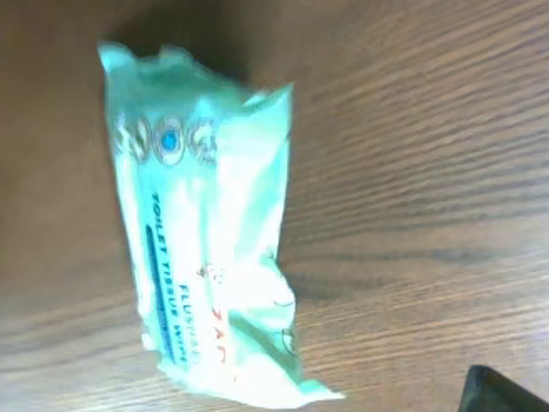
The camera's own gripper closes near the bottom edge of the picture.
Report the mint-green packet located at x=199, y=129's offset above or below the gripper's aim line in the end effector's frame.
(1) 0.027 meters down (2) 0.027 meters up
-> (2) 0.027 meters up
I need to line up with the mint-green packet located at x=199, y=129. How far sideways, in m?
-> 0.005 meters left
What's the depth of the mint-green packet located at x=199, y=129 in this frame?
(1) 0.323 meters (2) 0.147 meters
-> (2) 0.147 meters
